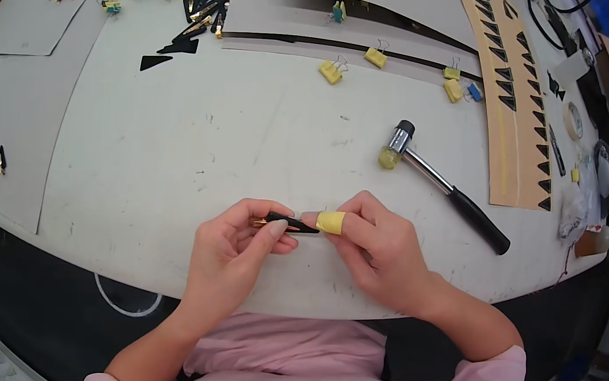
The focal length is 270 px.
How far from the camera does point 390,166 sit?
28.4cm

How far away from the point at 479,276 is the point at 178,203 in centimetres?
39.6

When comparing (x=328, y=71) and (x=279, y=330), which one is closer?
(x=328, y=71)

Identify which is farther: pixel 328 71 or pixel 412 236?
pixel 328 71

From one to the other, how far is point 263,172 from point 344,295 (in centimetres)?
16.2

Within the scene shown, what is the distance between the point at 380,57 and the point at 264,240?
0.261m

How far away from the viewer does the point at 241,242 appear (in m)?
0.256

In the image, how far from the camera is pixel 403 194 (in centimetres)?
30.0

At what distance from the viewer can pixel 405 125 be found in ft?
0.948

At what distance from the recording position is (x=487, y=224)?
29.9cm

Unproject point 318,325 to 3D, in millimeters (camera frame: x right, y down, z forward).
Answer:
(27, 194, 353)

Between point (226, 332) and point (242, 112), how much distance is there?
0.304 m

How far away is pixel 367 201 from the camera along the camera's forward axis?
0.792 ft

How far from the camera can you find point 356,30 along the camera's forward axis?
30.5cm

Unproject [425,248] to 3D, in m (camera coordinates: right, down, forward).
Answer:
(0.147, 0.071, 0.297)

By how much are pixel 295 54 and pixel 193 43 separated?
138mm

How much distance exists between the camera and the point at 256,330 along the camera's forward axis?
342 mm

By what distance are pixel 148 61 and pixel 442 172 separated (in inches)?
16.19

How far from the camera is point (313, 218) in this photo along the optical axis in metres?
0.241

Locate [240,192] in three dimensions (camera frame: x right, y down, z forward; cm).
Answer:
(-6.7, 0.2, 28.1)
